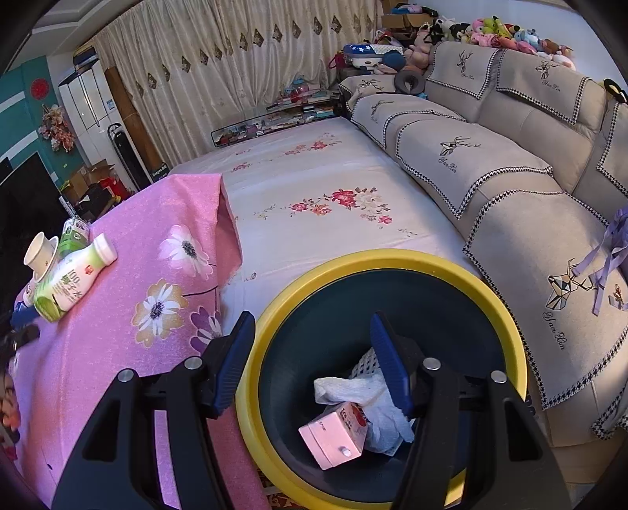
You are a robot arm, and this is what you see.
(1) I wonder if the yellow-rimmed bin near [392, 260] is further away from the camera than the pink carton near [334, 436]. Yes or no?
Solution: Yes.
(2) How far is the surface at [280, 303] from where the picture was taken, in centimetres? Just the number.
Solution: 21.0
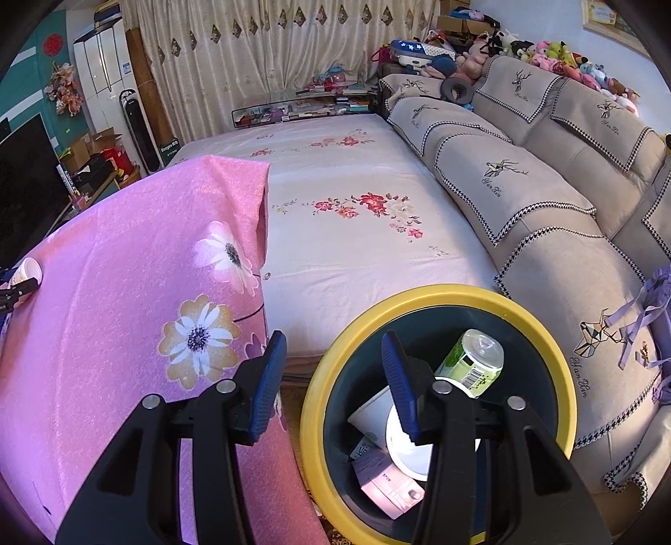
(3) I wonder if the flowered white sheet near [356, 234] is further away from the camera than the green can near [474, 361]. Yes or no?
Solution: Yes.
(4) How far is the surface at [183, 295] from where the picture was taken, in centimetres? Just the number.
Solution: 17.0
